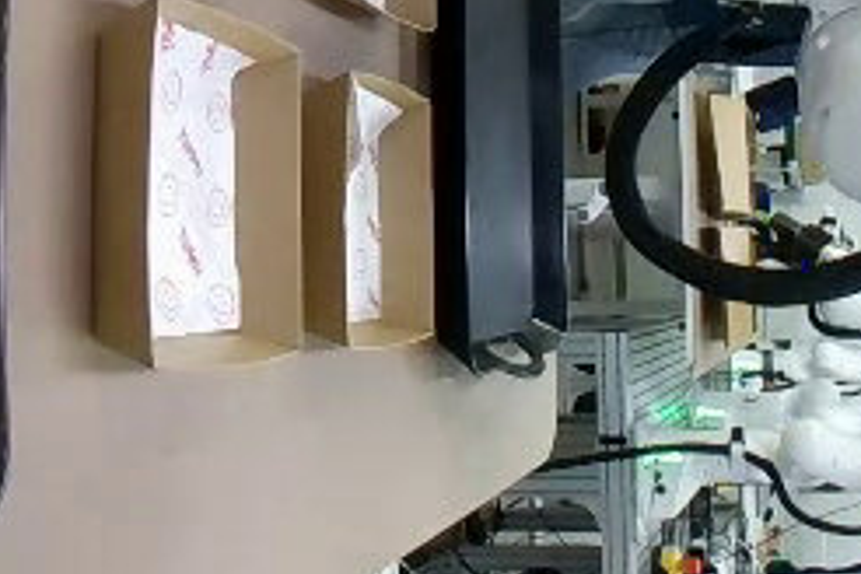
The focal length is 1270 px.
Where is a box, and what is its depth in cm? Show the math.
Position in the image: (267, 92)
Opposite edges: (199, 5), (199, 365)
Size in the image = 365 − 5 = 360 px
Physical size ≈ 15.7 cm
Depth = focal length × physical size ÷ size in the image = 1270 × 15.7 ÷ 360 = 55.4 cm
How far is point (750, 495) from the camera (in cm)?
313.6
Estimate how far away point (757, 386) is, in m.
3.079
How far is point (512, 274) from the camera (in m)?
0.995
